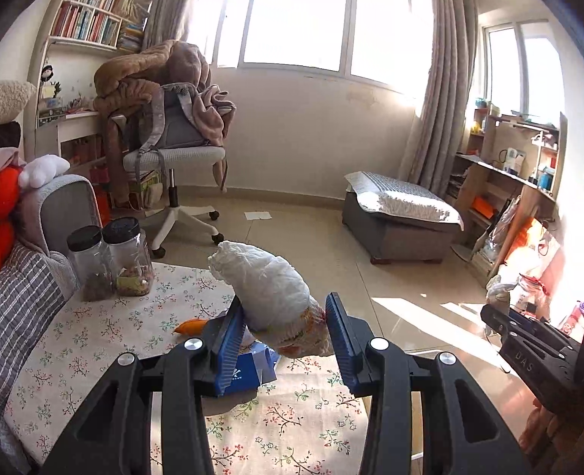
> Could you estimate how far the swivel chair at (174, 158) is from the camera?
Roughly 84.3 cm.
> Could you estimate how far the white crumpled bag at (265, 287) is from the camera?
Roughly 10.3 cm.
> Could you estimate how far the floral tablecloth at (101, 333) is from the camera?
Roughly 32.6 cm.
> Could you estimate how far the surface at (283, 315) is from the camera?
Roughly 10.1 cm.
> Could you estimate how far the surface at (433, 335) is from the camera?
Roughly 76.1 cm.
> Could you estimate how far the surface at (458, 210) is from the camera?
Roughly 146.9 cm.
